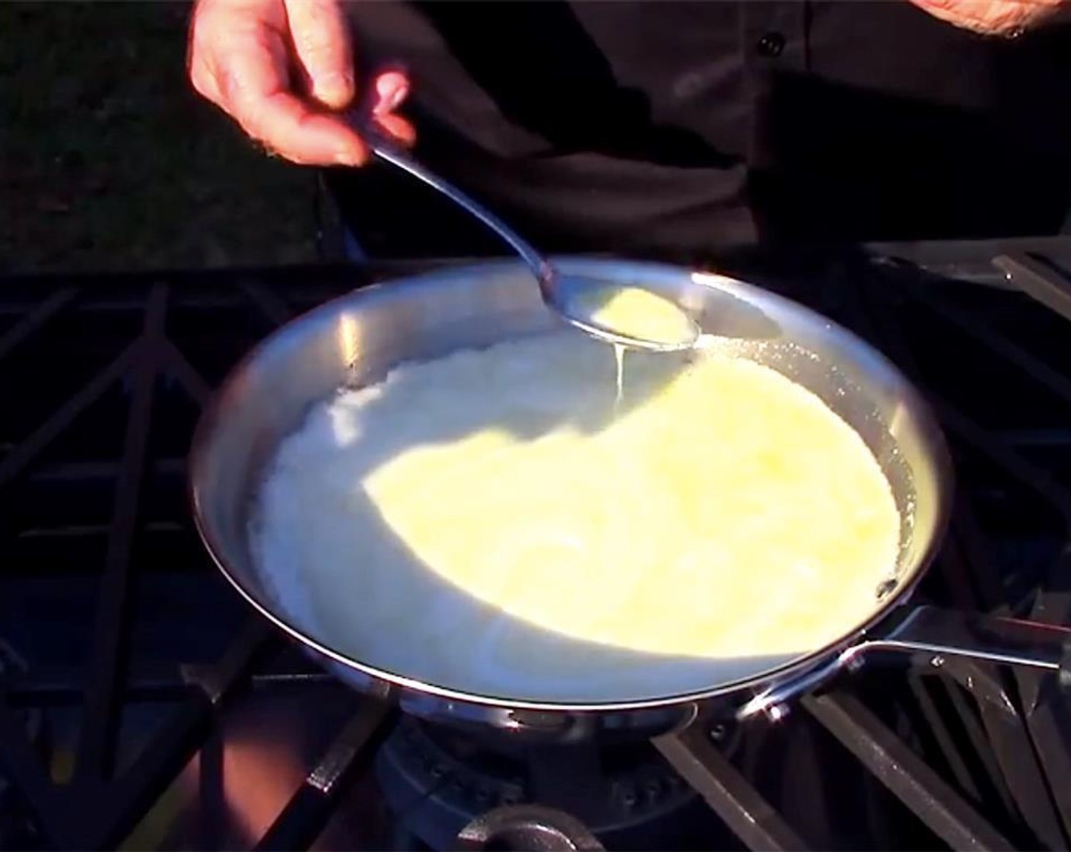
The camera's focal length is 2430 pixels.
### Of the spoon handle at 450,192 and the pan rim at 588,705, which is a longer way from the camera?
spoon handle

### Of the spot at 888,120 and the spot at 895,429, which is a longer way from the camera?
spot at 888,120

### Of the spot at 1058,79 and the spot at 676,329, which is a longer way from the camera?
spot at 1058,79

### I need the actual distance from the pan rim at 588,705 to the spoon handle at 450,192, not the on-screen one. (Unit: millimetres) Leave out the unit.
276

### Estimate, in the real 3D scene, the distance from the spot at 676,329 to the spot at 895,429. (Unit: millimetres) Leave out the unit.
101

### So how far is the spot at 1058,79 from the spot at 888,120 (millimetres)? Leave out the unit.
86

